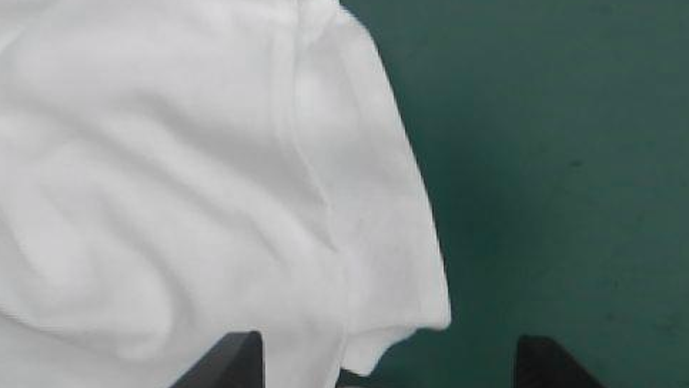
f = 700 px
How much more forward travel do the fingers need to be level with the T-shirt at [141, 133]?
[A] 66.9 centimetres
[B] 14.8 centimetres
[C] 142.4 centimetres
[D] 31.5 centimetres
[B]
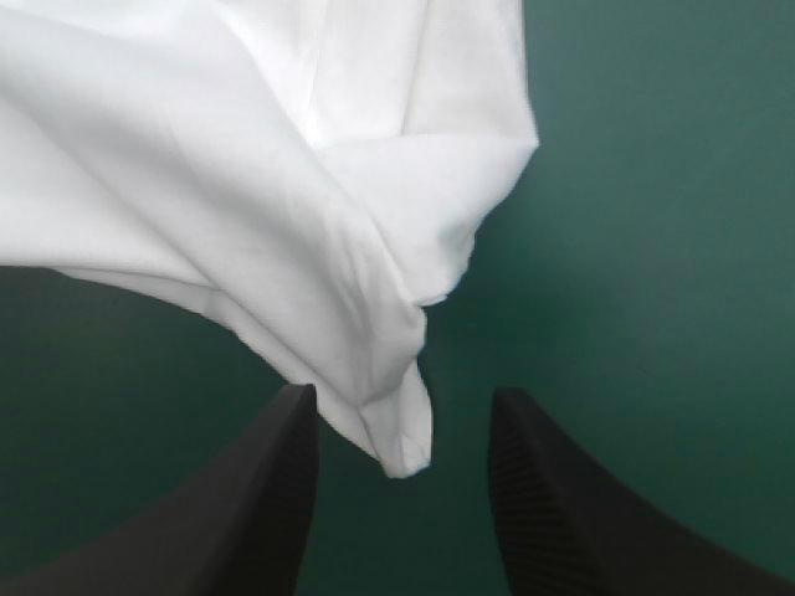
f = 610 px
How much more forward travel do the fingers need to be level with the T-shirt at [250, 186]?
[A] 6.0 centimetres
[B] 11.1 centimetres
[A]
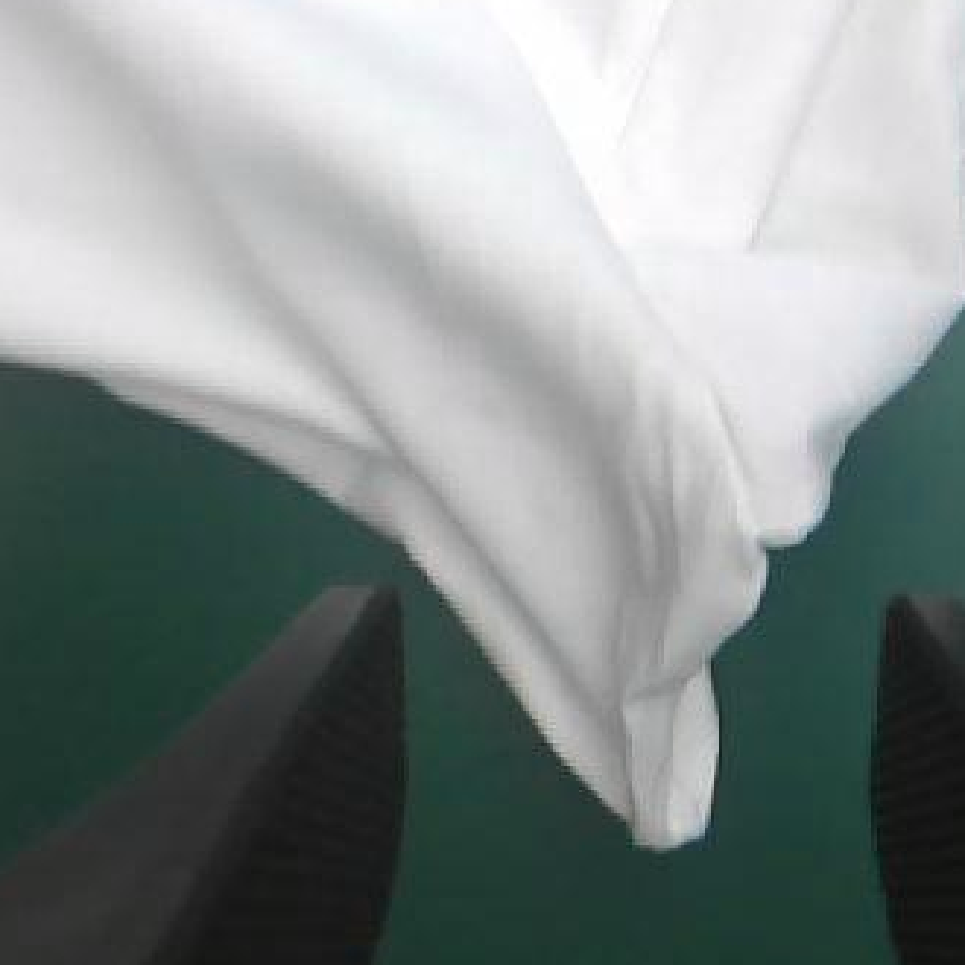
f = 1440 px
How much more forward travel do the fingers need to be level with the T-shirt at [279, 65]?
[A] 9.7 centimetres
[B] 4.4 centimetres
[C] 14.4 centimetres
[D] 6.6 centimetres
[C]
